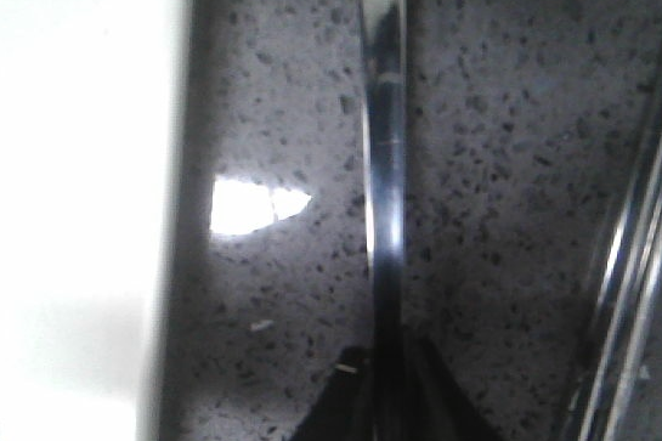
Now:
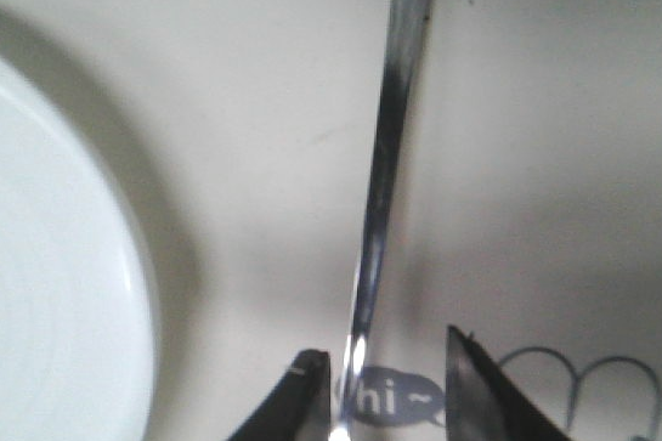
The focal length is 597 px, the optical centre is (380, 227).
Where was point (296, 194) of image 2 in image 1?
out of view
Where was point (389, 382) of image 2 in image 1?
out of view
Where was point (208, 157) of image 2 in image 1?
out of view
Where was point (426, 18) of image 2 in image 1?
out of view
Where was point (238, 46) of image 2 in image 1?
out of view
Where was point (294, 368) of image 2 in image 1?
on the gripper
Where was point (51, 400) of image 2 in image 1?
out of view
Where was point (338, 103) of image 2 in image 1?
out of view
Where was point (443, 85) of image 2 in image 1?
out of view
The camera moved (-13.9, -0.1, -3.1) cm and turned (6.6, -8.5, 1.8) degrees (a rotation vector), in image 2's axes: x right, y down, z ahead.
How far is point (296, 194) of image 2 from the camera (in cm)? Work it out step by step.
In image 1: out of view, so can't triangulate
Depth by eye ~ 16.7 cm
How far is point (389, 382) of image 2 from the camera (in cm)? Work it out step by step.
In image 1: out of view, so can't triangulate
Depth by eye ~ 17.2 cm
